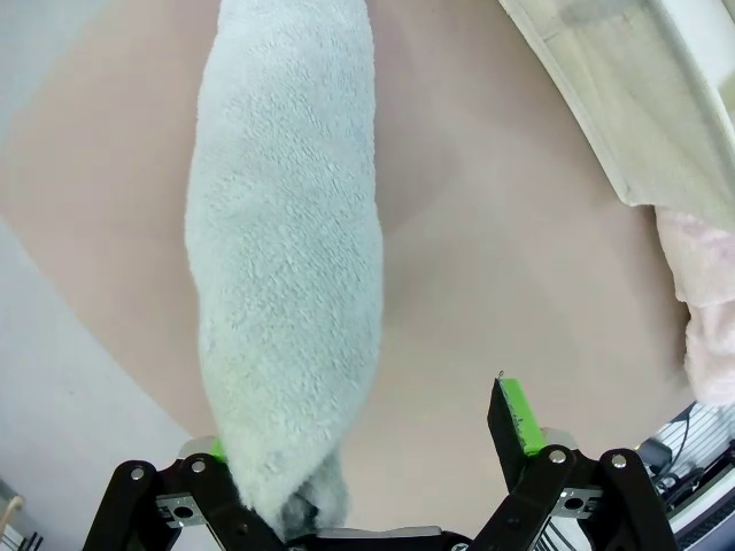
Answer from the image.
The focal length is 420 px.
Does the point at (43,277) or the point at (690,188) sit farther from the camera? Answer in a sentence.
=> Out of the point at (43,277) and the point at (690,188), the one further from the camera is the point at (43,277).
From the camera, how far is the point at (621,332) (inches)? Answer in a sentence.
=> In camera coordinates, the point at (621,332) has a depth of 11.8 inches.
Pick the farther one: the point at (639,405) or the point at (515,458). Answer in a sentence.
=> Between the point at (515,458) and the point at (639,405), the one that lies farther from the camera is the point at (639,405).
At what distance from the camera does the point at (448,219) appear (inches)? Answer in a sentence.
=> Along the camera's viewing axis, the point at (448,219) is 10.3 inches out.
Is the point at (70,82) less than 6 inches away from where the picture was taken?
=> No
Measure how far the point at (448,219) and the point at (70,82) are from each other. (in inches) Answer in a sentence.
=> As the crow flies, the point at (448,219) to the point at (70,82) is 11.0 inches.
